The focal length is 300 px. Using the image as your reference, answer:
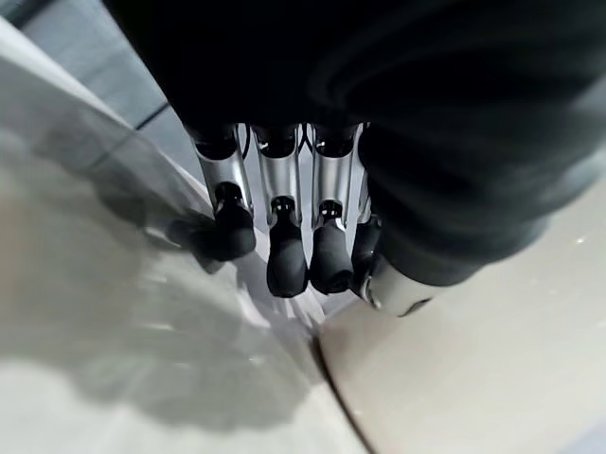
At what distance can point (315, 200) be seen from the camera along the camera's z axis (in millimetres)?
148

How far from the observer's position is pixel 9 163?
62mm

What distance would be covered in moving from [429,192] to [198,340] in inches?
2.61

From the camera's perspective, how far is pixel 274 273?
0.415ft

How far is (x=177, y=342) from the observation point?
0.070 metres

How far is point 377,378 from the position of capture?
12.3 centimetres

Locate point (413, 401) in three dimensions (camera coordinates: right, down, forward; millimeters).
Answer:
(40, 60, 113)

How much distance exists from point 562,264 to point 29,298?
14.8 cm

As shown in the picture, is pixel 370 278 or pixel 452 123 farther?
pixel 370 278

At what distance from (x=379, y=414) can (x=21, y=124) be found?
147 mm

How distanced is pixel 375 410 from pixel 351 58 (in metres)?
0.121

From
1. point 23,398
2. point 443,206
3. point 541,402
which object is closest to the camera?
point 23,398

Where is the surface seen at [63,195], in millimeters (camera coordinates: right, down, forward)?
(-58, -12, 69)

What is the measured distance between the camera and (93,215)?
7.4 centimetres

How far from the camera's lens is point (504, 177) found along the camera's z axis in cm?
4.9

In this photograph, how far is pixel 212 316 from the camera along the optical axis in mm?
91

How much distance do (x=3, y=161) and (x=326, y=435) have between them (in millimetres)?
115

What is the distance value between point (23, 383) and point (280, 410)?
0.066 m

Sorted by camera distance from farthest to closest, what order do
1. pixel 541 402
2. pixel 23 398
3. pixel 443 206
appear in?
pixel 541 402 > pixel 443 206 > pixel 23 398

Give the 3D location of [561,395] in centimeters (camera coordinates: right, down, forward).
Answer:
(8.6, 5.2, 10.0)

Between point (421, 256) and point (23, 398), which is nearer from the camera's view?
point (23, 398)

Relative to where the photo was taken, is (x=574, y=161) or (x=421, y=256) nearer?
(x=574, y=161)

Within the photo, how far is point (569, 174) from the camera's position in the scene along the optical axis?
0.163ft
